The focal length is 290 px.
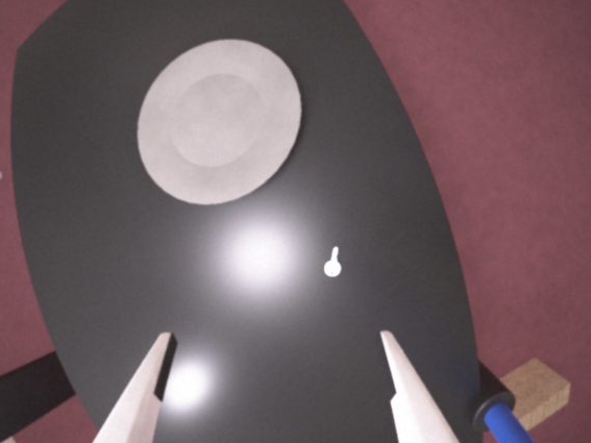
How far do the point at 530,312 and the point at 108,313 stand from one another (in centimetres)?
165.6

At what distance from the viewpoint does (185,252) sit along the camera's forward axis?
1.300 feet

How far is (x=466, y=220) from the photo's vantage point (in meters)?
1.085

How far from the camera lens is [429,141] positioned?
1.093m

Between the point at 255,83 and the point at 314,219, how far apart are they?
0.686 ft

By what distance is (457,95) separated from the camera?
107.1 cm

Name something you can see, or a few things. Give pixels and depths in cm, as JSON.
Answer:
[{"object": "key", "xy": [333, 265], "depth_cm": 37.3}, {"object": "plate", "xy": [219, 121], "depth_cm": 38.2}]

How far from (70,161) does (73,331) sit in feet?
1.124

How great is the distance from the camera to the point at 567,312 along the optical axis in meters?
1.020

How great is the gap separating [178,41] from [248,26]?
12.4 cm

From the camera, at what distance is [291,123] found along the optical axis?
360 mm

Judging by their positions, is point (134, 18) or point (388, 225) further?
point (134, 18)

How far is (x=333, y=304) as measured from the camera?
1.236 feet

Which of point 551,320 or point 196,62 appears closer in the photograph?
point 196,62

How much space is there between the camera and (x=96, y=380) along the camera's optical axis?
1.403ft

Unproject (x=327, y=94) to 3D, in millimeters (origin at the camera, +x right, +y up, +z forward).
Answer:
(46, 176, 370)

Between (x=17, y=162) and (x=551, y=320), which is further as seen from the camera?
(x=551, y=320)

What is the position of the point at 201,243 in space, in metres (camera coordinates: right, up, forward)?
(-0.133, -0.032, 0.393)
